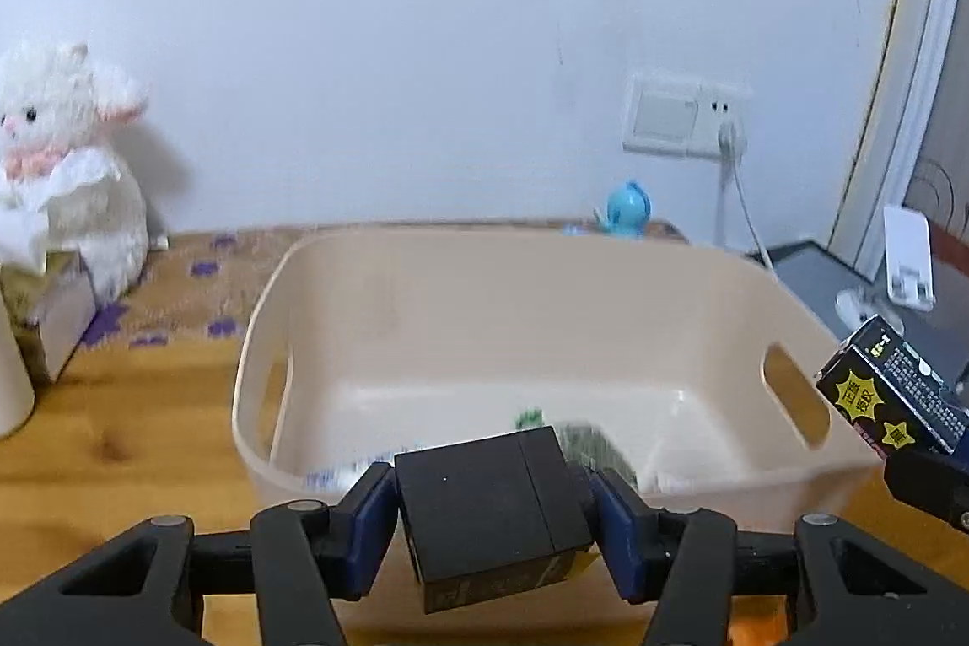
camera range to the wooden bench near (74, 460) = 13.0 inches.
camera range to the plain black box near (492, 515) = 5.3 inches.
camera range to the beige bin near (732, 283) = 15.8 inches.
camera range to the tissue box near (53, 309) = 15.1 inches.
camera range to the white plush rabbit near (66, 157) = 16.1 inches.
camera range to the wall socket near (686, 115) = 27.0 inches.
